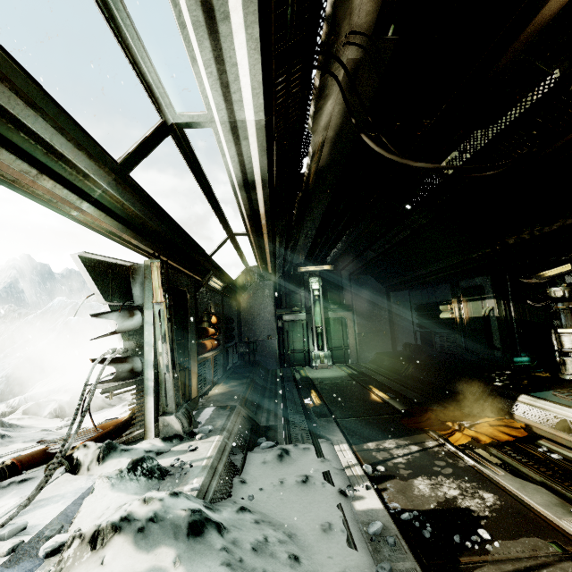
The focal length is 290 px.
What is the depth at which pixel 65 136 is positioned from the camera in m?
2.08

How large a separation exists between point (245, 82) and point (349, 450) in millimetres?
4876

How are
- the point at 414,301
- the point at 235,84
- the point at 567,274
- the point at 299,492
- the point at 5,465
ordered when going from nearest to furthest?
the point at 235,84 < the point at 299,492 < the point at 5,465 < the point at 567,274 < the point at 414,301

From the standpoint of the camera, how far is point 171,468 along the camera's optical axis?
3.35 meters

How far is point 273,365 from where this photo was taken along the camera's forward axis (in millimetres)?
12922

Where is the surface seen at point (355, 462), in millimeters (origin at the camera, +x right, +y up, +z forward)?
(974, -2483, 4023)

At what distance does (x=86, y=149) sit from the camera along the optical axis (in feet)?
7.48

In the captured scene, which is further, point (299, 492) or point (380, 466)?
point (380, 466)

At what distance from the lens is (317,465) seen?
402 cm

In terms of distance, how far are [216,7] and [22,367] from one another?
17.7 metres

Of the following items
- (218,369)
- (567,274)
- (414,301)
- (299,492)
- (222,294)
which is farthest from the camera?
(414,301)

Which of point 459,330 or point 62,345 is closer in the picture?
point 459,330

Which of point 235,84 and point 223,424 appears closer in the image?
point 235,84

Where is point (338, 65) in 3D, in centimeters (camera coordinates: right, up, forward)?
(54, 226, 293)

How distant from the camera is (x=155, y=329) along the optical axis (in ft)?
14.5

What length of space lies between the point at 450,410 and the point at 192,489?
524cm

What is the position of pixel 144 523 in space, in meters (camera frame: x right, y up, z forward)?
(-1.04, -1.75, 2.11)

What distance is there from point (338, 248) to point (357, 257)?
80cm

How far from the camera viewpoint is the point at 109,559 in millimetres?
1864

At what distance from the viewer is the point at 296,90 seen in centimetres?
279

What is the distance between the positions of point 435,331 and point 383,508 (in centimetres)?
977

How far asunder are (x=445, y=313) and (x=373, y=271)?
10.8ft

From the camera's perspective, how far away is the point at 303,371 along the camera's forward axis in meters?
11.6
